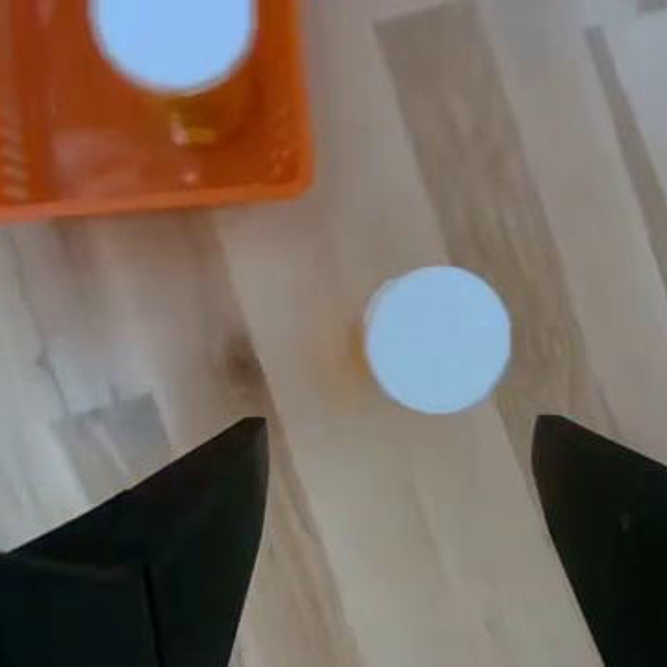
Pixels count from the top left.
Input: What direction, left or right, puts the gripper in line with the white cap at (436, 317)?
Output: right
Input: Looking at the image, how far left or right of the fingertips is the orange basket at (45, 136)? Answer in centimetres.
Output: 12.8 centimetres to the left
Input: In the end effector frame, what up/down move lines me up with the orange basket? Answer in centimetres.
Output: 5.0 centimetres up
